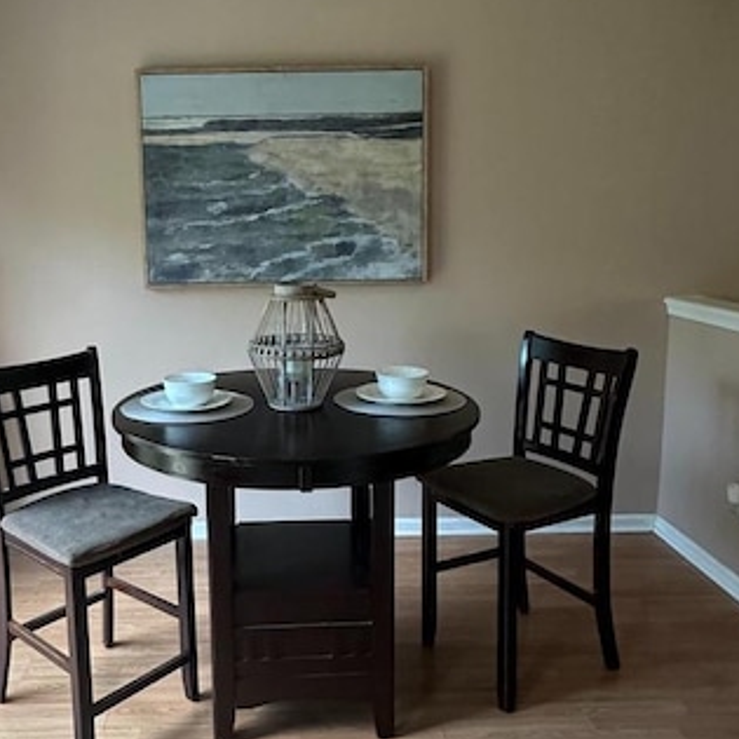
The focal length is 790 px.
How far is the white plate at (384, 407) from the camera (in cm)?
218.0
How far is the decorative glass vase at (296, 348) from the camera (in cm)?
224.8
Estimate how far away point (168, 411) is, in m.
2.191
